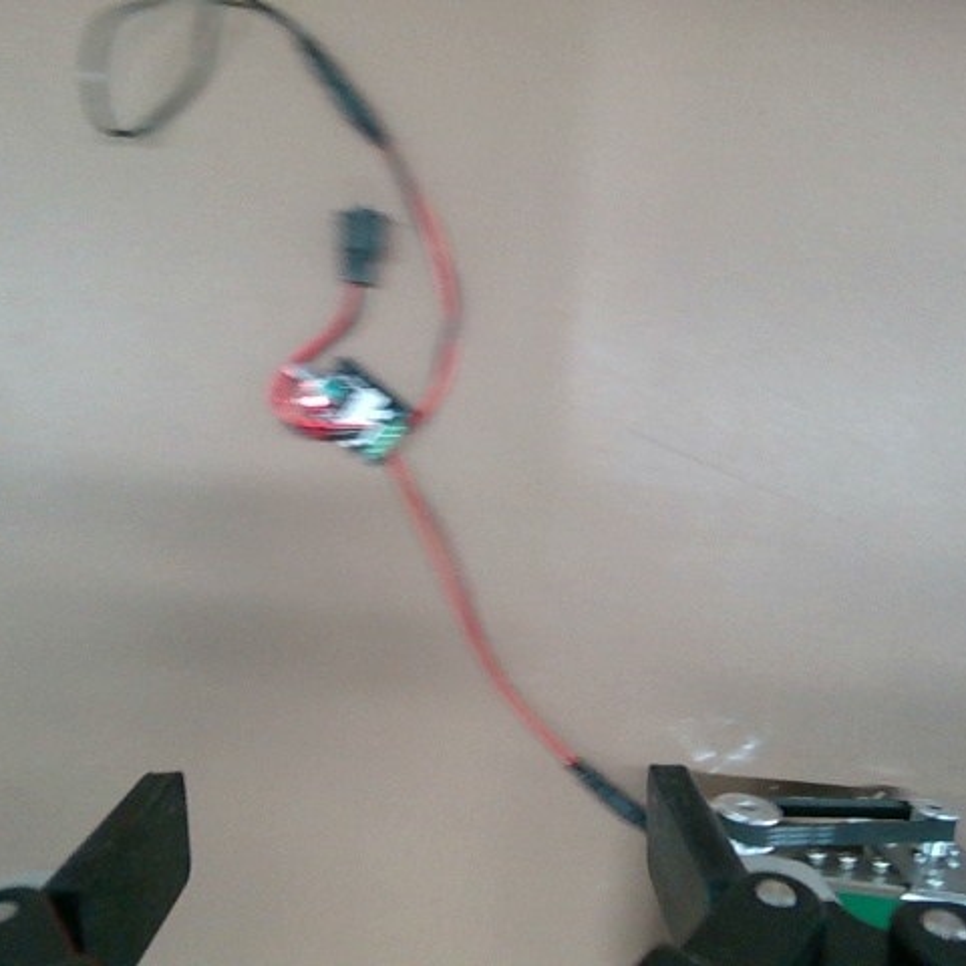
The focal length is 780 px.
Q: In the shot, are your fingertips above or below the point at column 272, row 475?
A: below
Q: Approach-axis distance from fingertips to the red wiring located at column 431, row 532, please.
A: 9.8 inches
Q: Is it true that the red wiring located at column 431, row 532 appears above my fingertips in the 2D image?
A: yes
